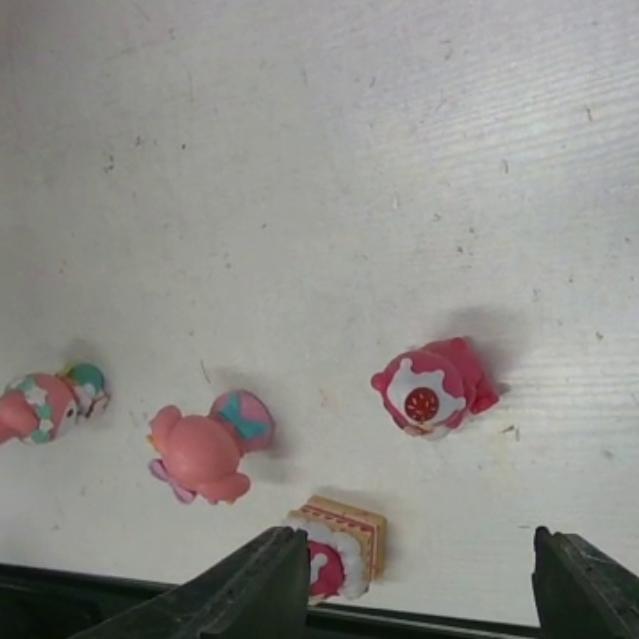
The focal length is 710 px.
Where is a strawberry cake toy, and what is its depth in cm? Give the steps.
Pixel: (345, 534)
Endpoints: (331, 500), (344, 599)
Span in pixels = √((344 - 331)² + (599 - 500)²) = 100 px
Physical span ≈ 5.3 cm
Distance from the camera = focal length × physical span / span in pixels = 710 × 5.3 / 100 = 37.6 cm
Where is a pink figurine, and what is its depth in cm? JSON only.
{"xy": [432, 386], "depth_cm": 27.6}
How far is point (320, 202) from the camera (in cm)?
33.2
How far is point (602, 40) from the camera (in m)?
0.26
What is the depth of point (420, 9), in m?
0.28
